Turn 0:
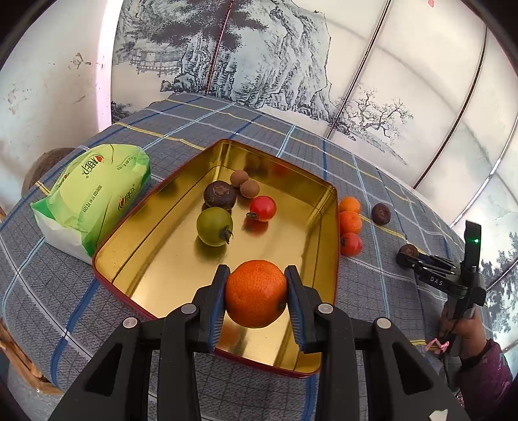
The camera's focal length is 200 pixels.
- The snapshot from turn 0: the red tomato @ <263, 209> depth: 22.1 cm
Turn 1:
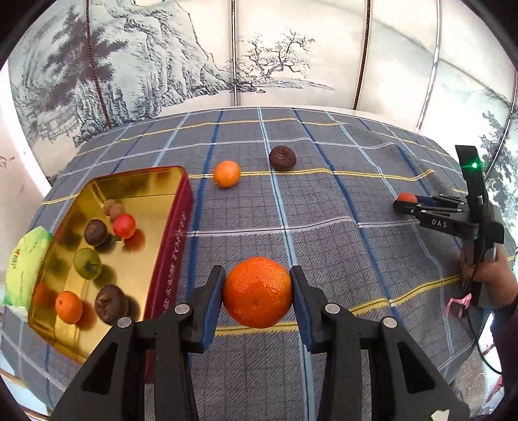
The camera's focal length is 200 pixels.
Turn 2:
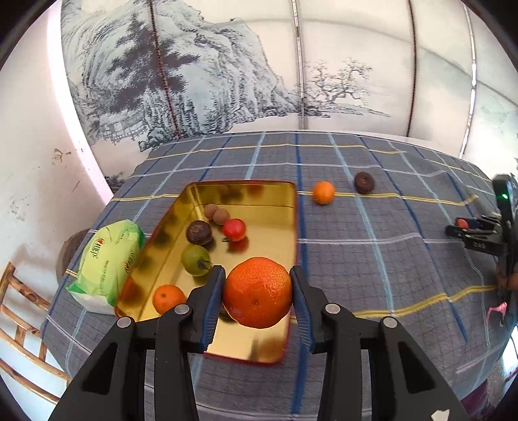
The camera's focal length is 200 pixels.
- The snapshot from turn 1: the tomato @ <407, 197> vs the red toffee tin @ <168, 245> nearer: the red toffee tin
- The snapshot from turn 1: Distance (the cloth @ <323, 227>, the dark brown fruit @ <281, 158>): 12.6 cm
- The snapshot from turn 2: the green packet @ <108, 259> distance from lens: 19.6 cm
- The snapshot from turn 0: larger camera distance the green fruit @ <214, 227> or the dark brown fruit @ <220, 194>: the dark brown fruit
